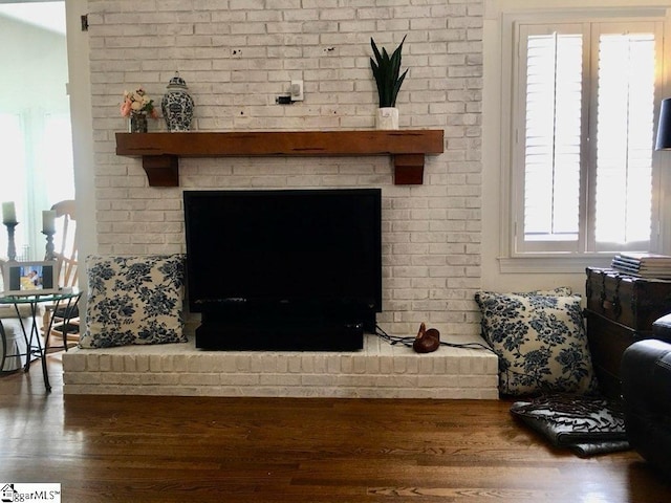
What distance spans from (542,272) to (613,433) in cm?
123

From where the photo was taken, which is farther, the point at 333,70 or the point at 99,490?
the point at 333,70

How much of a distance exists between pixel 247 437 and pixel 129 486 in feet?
1.88

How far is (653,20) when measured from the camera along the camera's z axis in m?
3.22

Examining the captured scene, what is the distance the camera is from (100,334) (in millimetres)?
3141

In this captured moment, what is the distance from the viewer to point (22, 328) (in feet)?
11.7

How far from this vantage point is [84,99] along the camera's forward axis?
341 centimetres

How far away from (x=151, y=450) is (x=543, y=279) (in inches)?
96.5

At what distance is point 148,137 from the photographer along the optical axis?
3.15m

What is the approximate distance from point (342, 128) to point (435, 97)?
0.59 meters

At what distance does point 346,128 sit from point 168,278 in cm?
141

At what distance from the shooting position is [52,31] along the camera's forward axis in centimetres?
531

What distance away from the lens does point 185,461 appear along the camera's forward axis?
88.3 inches

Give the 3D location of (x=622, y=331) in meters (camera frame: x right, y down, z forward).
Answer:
(1.49, 0.42, 2.80)

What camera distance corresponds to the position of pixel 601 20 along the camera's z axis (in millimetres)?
3213

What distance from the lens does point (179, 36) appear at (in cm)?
330

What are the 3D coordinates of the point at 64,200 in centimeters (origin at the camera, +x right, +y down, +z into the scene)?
(-254, -48, 505)

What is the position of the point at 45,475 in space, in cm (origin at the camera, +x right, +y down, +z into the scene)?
(-115, 89, 214)

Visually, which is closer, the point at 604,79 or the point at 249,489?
the point at 249,489

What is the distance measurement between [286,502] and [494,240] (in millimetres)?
2111

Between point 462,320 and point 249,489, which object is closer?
point 249,489
